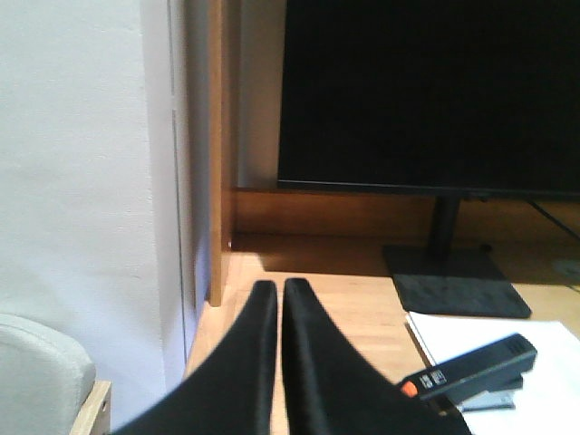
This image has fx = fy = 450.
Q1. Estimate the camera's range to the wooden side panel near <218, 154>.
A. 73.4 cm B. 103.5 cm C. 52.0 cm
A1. C

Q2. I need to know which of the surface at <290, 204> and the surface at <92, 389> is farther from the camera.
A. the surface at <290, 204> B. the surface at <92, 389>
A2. A

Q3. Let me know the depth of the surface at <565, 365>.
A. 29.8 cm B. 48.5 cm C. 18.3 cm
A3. B

